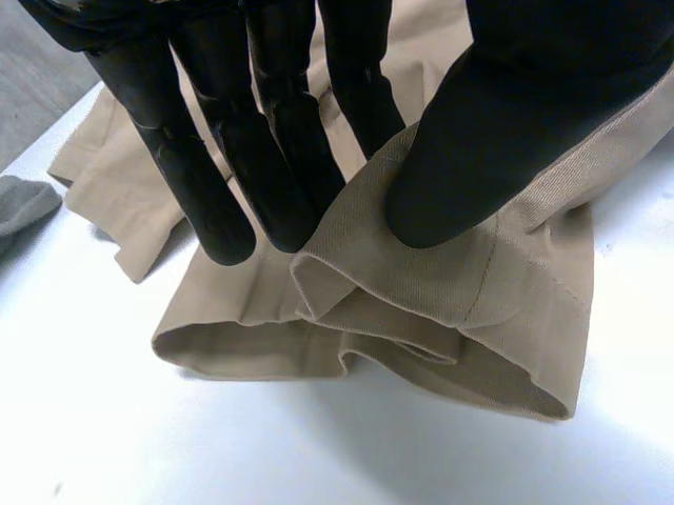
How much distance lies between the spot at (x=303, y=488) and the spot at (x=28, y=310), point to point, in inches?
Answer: around 10.7 inches
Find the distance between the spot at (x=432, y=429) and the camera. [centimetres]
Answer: around 16.9 centimetres
